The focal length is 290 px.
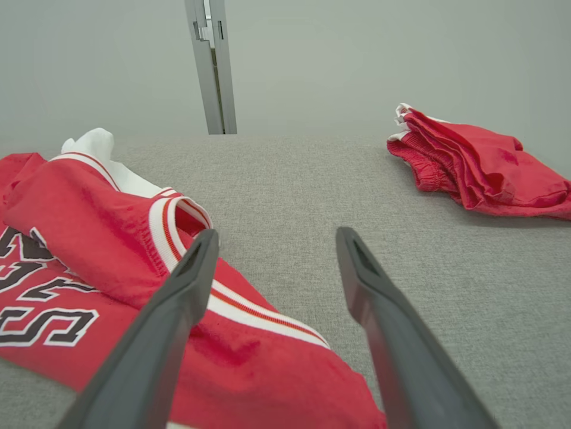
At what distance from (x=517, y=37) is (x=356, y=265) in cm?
82.7

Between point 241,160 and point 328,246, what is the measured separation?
0.176 m

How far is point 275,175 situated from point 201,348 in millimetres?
218

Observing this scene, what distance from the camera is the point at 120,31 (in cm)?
61.3

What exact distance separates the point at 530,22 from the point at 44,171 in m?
0.891

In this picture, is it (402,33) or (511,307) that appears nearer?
(511,307)

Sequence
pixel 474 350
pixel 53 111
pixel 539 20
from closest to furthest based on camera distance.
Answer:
1. pixel 474 350
2. pixel 539 20
3. pixel 53 111

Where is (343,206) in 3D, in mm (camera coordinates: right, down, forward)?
(54, -7, 283)

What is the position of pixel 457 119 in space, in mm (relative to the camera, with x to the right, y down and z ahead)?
(418, -232, 739)

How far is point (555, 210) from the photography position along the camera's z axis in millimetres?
255

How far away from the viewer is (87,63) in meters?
0.650

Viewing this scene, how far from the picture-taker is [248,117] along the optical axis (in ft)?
2.425

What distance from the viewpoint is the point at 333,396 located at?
0.419 feet

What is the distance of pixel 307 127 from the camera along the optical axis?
753 millimetres

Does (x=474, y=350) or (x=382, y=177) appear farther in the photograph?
(x=382, y=177)

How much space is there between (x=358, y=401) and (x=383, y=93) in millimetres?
710

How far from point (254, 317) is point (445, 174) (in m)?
0.234

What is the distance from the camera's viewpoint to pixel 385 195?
30.0 centimetres

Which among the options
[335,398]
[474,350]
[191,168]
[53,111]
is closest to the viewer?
[335,398]

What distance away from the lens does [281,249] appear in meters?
0.237

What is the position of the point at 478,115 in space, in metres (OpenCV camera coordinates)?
(0.467, -0.240, 0.734)

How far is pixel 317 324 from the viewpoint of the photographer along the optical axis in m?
0.192

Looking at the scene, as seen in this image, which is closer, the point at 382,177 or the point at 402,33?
the point at 382,177
